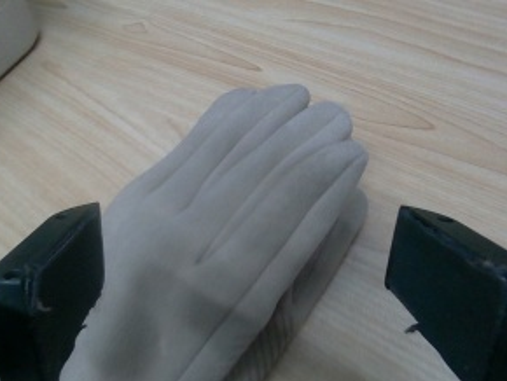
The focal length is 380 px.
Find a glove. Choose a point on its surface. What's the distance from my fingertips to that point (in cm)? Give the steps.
Where the fingertips would meet: pixel (237, 231), depth ≈ 11.2 cm
Glove: pixel (224, 224), depth ≈ 13.9 cm
Forward = object depth - fingertip depth = 13.9 - 11.2 = 2.7 cm
Right of the fingertips ≈ -0.3 cm
Down from the fingertips ≈ -0.1 cm
Straight-line distance = sqrt(forward^2 + right^2 + down^2) = sqrt(2.7^2 + (-0.3)^2 + (-0.1)^2) = 2.7 cm
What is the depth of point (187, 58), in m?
0.24
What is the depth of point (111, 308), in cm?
11.9
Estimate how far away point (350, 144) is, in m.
0.14
